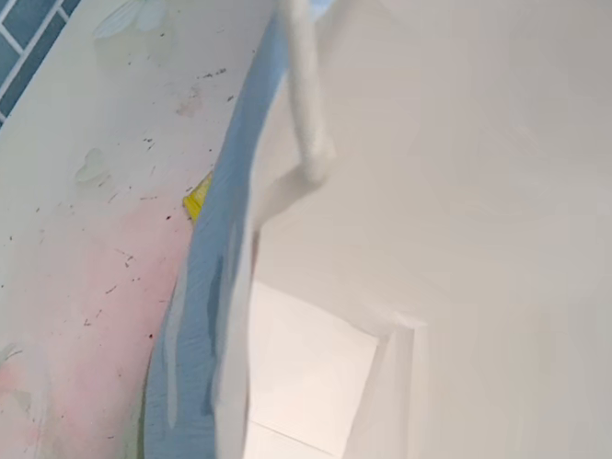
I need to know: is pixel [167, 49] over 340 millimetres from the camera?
Yep

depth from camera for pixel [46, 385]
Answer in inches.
17.6 inches

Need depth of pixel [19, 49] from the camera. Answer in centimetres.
65.3 centimetres

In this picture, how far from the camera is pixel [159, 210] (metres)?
0.498 metres

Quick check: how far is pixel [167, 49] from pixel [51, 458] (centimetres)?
35.8 centimetres

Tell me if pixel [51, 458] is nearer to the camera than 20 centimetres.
Nope

